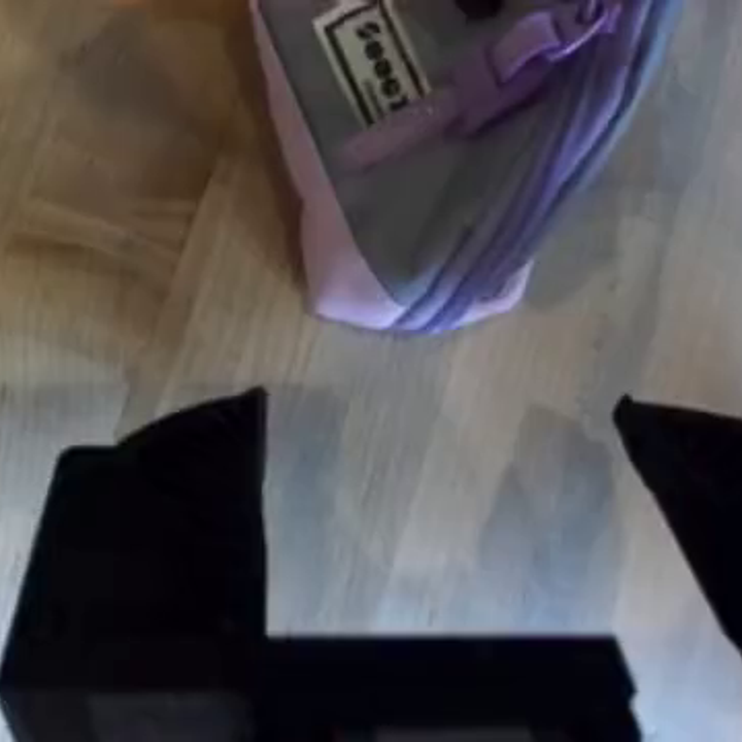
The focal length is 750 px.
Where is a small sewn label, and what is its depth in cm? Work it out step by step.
Location: (367, 48)
Endpoints: (334, 73), (407, 40)
Size in the image = sqrt((407 - 334)**2 + (73 - 40)**2) = 80 px
Physical size ~ 2.0 cm
Distance from the camera = focal length * physical size / size in the image = 750 * 2.0 / 80 = 18.8 cm
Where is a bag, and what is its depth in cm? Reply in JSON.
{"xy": [450, 110], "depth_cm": 18.1}
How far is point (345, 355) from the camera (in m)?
0.23
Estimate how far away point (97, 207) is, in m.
0.22
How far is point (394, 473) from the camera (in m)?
0.23
